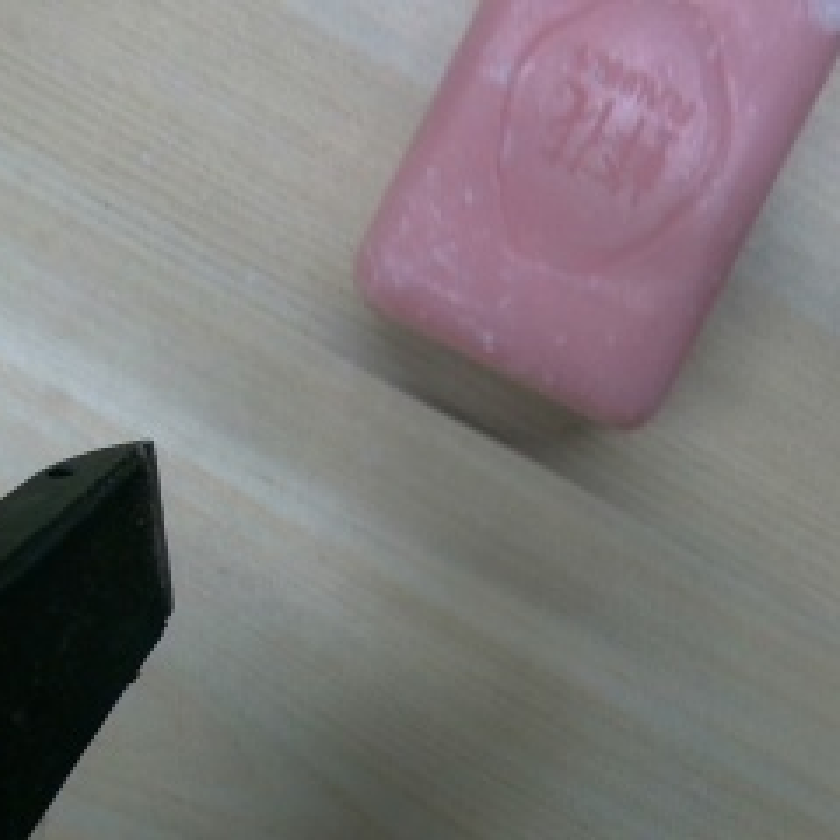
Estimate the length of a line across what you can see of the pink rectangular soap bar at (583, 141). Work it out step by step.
True size ≈ 5.2 cm
Edges: (445, 71), (751, 226)
Apparent size = √((751 − 445)² + (226 − 71)²) = 343 px
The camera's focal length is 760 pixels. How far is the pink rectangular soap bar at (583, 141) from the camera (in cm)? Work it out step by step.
Distance = focal length × true size ÷ apparent size = 760 × 5.2 ÷ 343 = 11.5 cm
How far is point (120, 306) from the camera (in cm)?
14.2
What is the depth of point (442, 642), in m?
0.15
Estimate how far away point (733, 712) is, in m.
0.15
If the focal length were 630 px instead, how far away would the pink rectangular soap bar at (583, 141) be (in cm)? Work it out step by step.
Distance = focal length × true size ÷ apparent size = 630 × 5.2 ÷ 343 = 9.6 cm
